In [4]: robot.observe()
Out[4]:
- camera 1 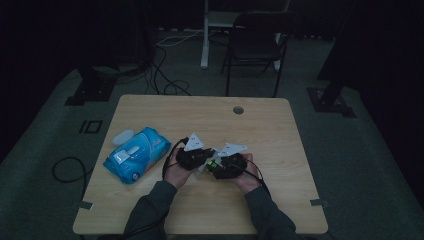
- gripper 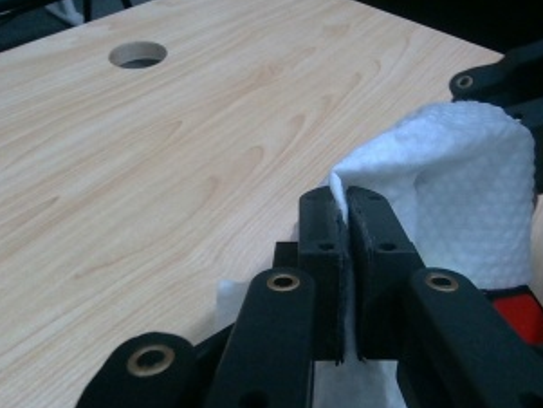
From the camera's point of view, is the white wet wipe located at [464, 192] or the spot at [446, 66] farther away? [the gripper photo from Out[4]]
spot at [446, 66]
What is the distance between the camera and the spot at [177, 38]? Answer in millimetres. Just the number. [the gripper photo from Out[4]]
382
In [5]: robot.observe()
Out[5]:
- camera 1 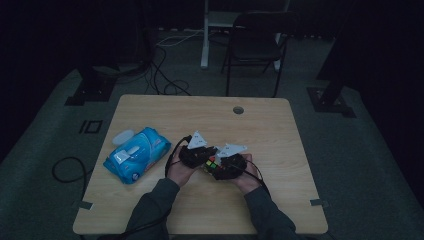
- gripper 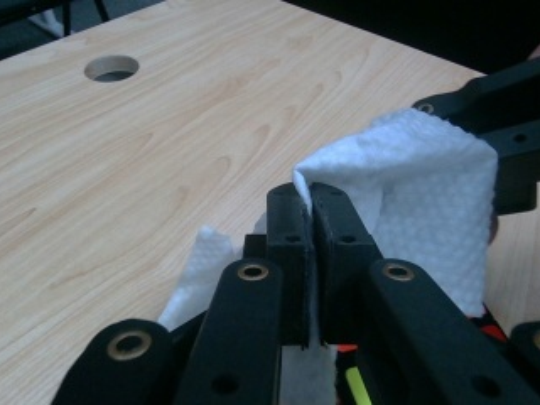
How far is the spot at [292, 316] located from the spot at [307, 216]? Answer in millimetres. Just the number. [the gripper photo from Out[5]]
28
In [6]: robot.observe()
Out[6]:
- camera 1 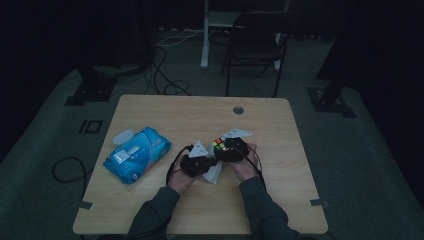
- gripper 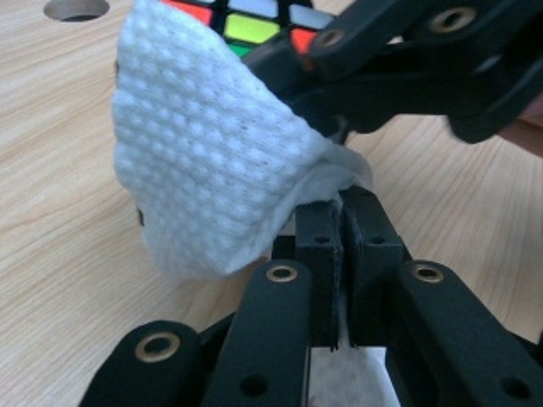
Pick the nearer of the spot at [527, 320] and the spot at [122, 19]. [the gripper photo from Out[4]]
spot at [527, 320]
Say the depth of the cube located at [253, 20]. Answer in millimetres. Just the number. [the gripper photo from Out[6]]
105
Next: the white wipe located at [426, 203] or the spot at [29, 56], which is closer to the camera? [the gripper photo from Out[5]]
white wipe located at [426, 203]
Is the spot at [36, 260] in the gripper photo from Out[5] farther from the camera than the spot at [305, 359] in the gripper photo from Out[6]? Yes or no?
yes
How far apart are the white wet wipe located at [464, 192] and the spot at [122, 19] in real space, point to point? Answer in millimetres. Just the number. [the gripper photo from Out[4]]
413
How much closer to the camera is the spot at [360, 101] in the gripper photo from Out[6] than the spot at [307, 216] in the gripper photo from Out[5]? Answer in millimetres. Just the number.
26
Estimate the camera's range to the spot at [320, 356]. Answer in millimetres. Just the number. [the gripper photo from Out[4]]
78
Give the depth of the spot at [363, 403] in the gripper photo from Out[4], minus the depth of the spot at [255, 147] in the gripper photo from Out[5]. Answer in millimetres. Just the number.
-202
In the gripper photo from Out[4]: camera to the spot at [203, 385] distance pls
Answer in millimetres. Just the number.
61
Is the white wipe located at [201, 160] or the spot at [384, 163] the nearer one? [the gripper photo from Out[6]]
white wipe located at [201, 160]
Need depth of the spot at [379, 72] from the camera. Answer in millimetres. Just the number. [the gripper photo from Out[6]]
69
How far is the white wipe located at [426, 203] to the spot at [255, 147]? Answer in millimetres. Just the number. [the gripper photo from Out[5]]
194
